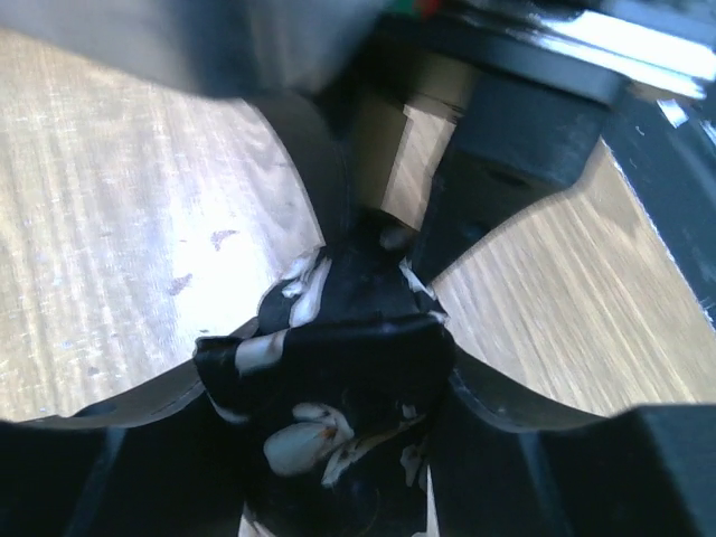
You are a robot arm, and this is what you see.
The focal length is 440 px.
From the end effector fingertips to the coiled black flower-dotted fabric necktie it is 2 inches.
